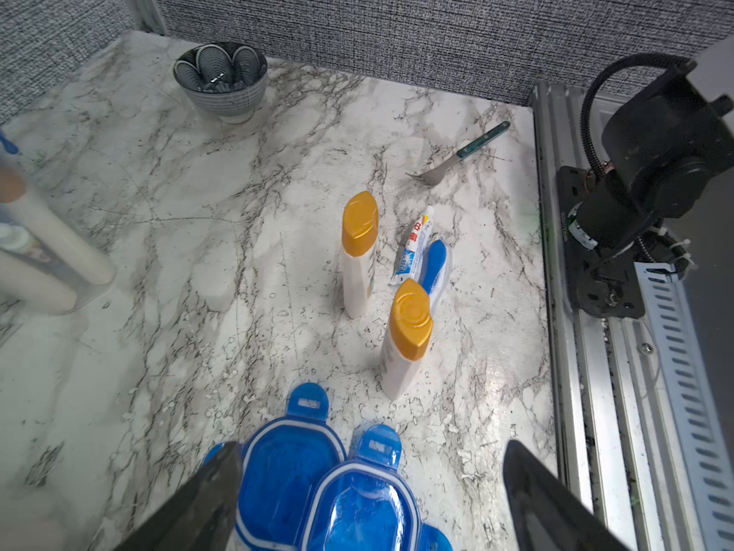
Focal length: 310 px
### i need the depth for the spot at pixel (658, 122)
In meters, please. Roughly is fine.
0.23

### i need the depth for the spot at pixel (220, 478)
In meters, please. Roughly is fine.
0.08

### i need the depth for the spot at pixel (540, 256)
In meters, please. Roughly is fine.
0.34

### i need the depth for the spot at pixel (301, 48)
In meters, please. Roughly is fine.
0.57

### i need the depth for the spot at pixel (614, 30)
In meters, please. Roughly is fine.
0.46

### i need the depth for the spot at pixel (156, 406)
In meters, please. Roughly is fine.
0.24

